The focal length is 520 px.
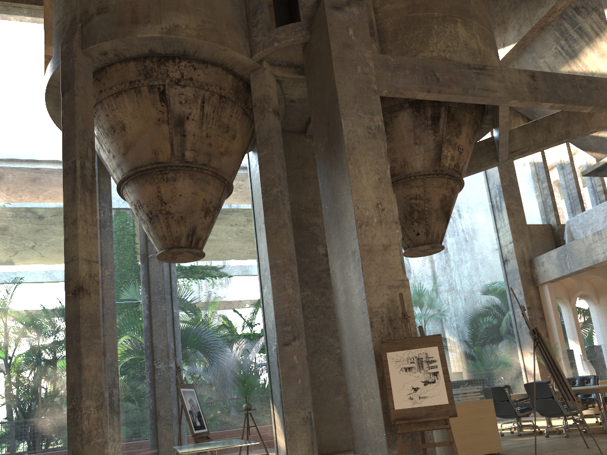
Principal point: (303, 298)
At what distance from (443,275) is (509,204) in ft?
138

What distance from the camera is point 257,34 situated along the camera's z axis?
322 inches

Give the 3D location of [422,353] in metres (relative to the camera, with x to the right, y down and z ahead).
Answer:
(1.35, 0.63, 5.88)

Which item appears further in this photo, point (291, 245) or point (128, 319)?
point (128, 319)

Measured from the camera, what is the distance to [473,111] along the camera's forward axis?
991 centimetres

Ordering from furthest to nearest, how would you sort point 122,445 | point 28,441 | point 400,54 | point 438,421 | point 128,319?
point 128,319 → point 122,445 → point 28,441 → point 400,54 → point 438,421

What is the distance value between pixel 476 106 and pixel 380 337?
599 cm

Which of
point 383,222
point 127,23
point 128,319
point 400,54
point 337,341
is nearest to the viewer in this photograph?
point 383,222

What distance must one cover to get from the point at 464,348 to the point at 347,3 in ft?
166

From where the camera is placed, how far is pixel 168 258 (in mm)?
8982

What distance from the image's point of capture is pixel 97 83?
8143mm

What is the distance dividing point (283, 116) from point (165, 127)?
2.63 metres

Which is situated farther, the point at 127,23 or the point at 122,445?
the point at 122,445

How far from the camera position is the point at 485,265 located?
188 feet

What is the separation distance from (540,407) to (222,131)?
22.4 ft

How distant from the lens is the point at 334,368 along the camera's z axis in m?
10.1

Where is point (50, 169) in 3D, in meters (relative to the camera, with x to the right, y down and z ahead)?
(-20.88, -10.64, 43.03)

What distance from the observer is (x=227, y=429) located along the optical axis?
1694 inches

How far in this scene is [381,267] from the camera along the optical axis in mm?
6561

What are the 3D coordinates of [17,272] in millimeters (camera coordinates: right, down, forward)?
(-22675, -1990, 41299)

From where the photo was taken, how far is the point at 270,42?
8017 millimetres

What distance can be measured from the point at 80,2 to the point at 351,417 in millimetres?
7282

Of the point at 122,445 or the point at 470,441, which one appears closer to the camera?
the point at 470,441
